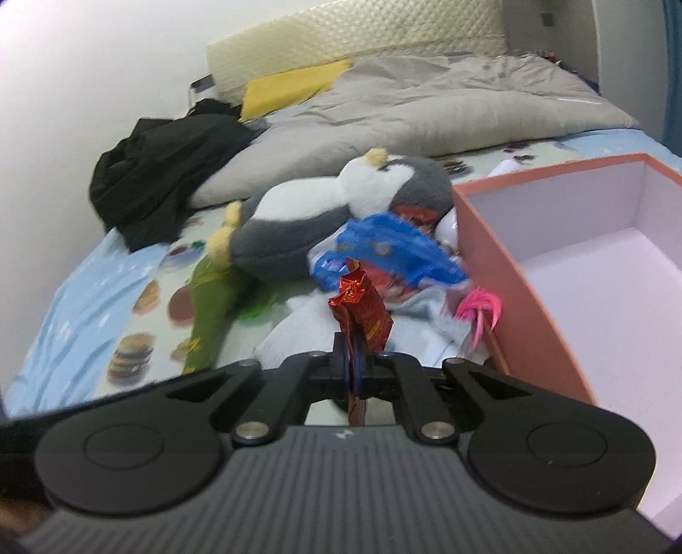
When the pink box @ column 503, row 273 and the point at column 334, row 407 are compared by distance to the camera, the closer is the pink box @ column 503, row 273.
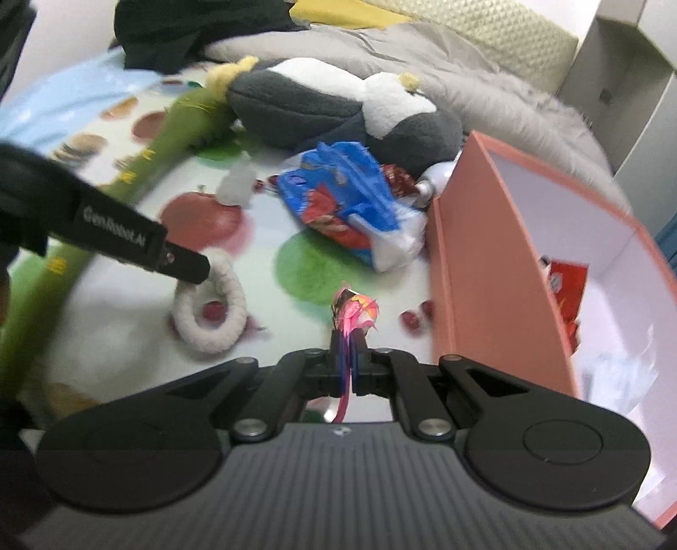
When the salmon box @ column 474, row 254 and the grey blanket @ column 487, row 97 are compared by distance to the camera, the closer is the salmon box.
